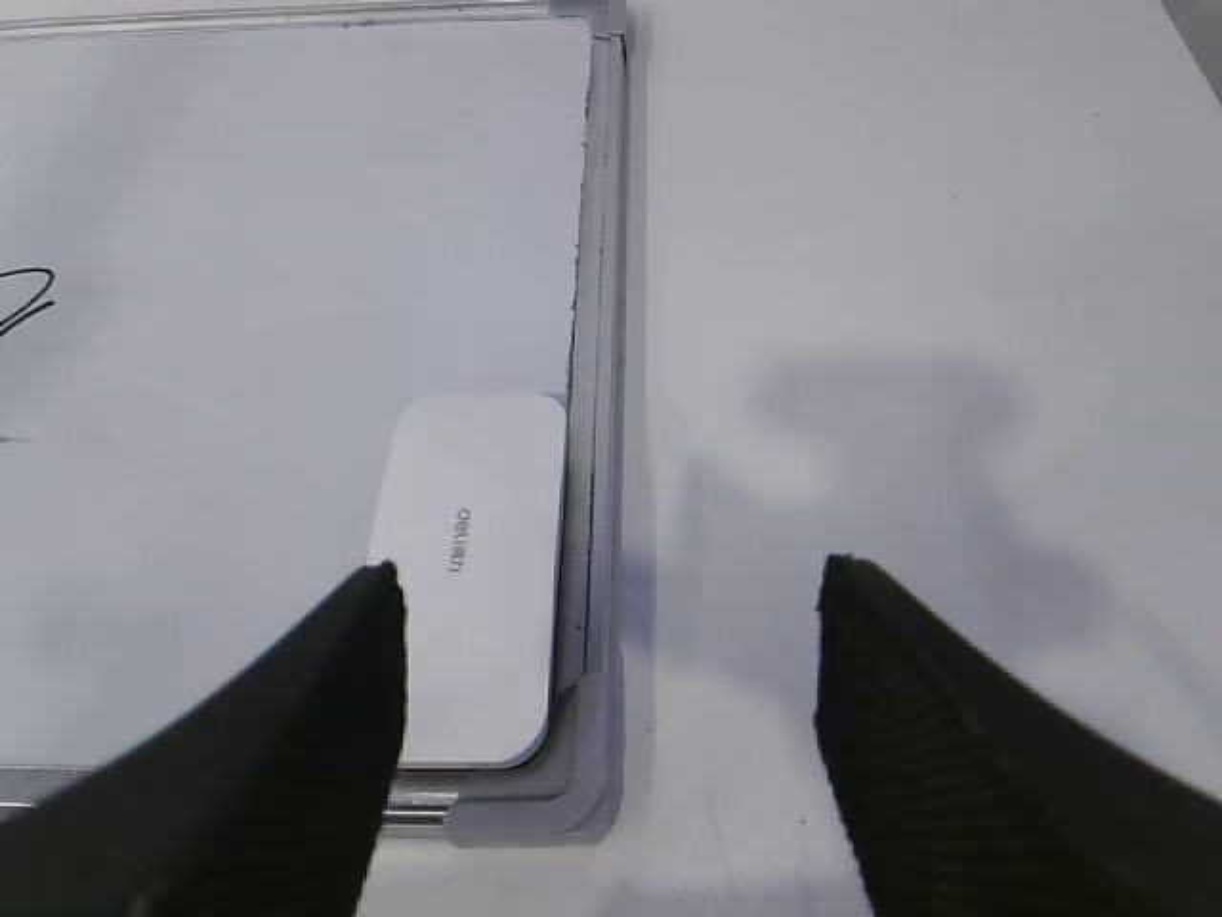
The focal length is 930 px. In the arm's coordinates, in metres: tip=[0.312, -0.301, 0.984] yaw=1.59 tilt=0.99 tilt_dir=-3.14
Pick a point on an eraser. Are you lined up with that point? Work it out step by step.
Eraser: at (474, 574)
Going straight down, the gripper lands at: (584, 856)
Offset right in the image ≈ -0.035 m
Offset up in the image ≈ 0.079 m
Image right, in the arm's axes = (cos(yaw), sin(yaw)) = (cos(1.59), sin(1.59)) = (-0.019, 1.000)
Image up, in the arm's axes = (-sin(yaw), cos(yaw)) = (-1.000, -0.019)
Move = offset right · image right + offset up · image up = -0.035 · (-0.019, 1.000) + 0.079 · (-1.000, -0.019) = (-0.078, -0.037) m
New position = tip + move = (0.312, -0.301) + (-0.078, -0.037) = (0.234, -0.338) m
Distance to move = √((-0.078)² + (-0.037)²) = 0.086 m
Lined up (within 0.02 m)? 0.086 ≥ 0.02, so no
